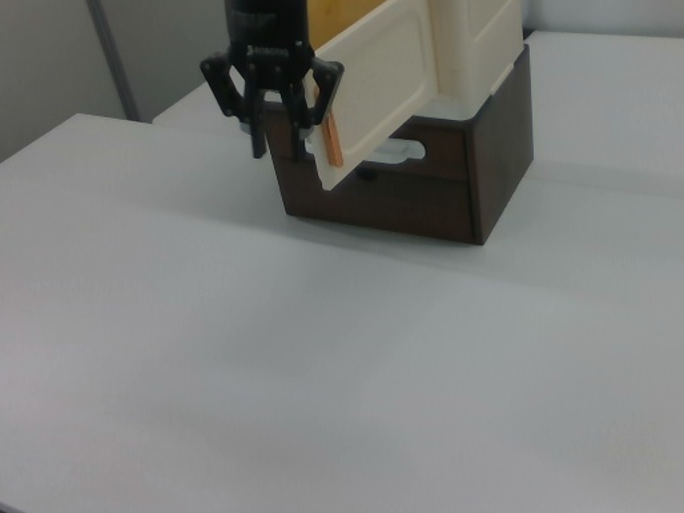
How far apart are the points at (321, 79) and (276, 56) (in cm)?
4.8
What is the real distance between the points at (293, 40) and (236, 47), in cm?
5.9
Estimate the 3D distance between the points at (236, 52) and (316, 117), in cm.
9.7
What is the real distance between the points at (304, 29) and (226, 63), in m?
0.089
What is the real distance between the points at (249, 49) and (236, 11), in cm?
4.7
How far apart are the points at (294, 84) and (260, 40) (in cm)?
6.0
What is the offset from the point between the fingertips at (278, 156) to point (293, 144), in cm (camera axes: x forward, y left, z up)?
-2.2, -1.8, 1.1
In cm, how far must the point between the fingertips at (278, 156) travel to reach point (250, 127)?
4.2
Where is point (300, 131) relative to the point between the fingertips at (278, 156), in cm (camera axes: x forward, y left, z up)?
-2.6, -2.5, 2.3
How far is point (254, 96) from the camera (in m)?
0.779
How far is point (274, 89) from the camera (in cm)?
77.7
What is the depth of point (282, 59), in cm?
76.0
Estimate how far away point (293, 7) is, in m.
0.727
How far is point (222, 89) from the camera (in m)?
0.787
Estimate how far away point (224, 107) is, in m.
0.796
